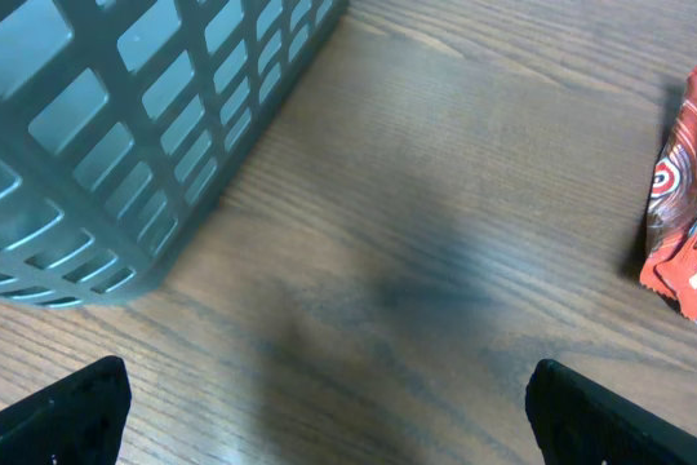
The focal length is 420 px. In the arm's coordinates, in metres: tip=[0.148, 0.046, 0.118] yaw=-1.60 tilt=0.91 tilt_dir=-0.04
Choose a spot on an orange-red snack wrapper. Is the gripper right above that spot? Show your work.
Orange-red snack wrapper: pixel (693, 181)
Where the gripper would land: (317, 413)
Offset right in the image: about 0.219 m
Offset up in the image: about 0.126 m
Image right, in the arm's axes = (cos(yaw), sin(yaw)) = (cos(-1.60), sin(-1.60)) = (-0.029, -1.000)
Image up, in the arm's axes = (-sin(yaw), cos(yaw)) = (1.000, -0.029)
Move = offset right * image right + offset up * image up = 0.219 * (-0.029, -1.000) + 0.126 * (1.000, -0.029) = (0.120, -0.223) m
Goal = tip + move = (0.148, 0.046) + (0.120, -0.223) = (0.268, -0.177) m
Distance to move = sqrt(0.120^2 + (-0.223)^2) = 0.253 m
Lined up (within 0.02 m)? 0.253 >= 0.02, so no
